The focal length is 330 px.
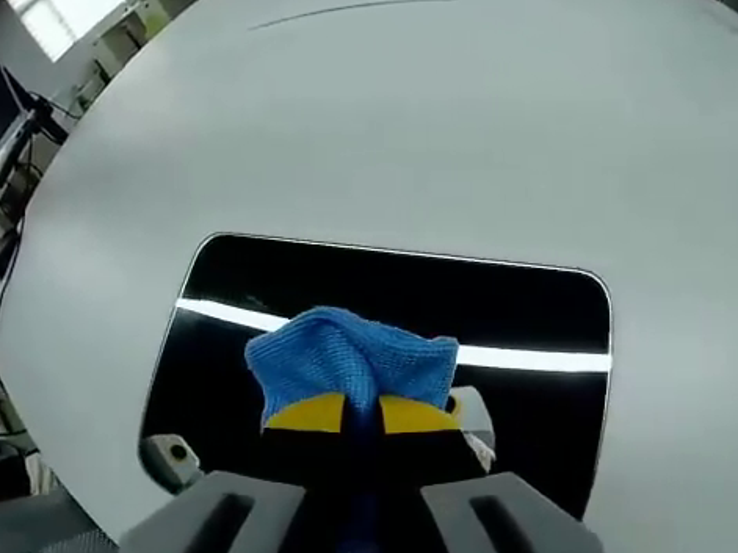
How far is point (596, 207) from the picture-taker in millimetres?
144

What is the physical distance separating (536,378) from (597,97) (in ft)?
0.668

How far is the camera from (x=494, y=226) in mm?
153

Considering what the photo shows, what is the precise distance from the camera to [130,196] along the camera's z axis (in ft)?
0.747

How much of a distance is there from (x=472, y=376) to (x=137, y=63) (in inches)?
29.11

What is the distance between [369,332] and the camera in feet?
0.345

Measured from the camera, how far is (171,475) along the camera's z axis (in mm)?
128

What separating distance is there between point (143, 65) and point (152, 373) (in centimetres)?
57.5

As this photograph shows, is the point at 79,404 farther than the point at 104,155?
No

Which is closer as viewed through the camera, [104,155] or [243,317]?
[243,317]

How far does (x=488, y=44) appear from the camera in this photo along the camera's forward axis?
0.213 m

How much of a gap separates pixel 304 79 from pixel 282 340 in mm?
223

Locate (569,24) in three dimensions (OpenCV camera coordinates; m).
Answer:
(0.214, -0.248, 0.214)

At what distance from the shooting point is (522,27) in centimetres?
21.9

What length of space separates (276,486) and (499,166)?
6.91 inches

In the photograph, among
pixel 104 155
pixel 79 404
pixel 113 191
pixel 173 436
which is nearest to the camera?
pixel 173 436

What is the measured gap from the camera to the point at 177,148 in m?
0.237

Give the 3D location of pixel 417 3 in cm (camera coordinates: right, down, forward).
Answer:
(6.1, -29.3, 26.5)

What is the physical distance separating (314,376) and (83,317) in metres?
0.218

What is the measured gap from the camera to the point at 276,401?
119 mm

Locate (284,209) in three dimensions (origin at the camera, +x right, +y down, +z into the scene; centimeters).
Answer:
(-4.9, -3.9, 18.3)

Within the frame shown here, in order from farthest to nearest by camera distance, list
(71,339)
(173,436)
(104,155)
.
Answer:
(104,155) → (71,339) → (173,436)
